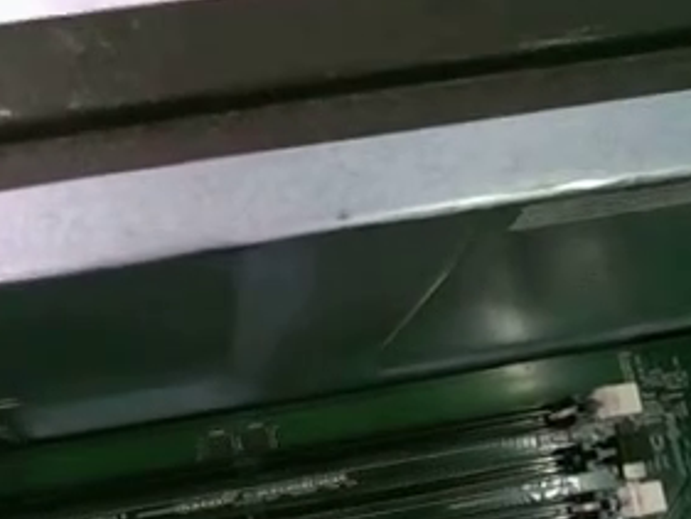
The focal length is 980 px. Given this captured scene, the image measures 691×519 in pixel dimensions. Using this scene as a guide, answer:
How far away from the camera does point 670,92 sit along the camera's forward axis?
75 mm

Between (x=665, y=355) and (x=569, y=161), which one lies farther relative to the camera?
(x=665, y=355)

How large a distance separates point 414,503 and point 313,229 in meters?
0.153

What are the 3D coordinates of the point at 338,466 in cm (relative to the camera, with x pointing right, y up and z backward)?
(-0.2, -4.5, -21.0)

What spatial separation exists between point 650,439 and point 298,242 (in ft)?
0.506

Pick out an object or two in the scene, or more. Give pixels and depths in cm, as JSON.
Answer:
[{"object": "case wall", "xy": [215, 207], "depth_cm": 6.7}]

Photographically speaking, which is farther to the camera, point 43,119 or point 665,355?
point 665,355

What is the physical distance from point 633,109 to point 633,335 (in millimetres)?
153

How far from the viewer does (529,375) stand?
0.221 m

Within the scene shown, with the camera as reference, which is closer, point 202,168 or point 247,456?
point 202,168

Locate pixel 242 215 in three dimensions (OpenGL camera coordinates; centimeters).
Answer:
(-0.7, 0.3, -6.7)

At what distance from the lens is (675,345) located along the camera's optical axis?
0.230 m

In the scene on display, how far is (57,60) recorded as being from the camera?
0.067m

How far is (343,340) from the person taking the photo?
0.544 feet

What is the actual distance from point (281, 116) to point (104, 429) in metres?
0.147

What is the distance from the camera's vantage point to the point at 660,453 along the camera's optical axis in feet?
0.729

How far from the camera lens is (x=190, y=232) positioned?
0.067 metres

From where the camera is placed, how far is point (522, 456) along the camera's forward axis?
8.45 inches
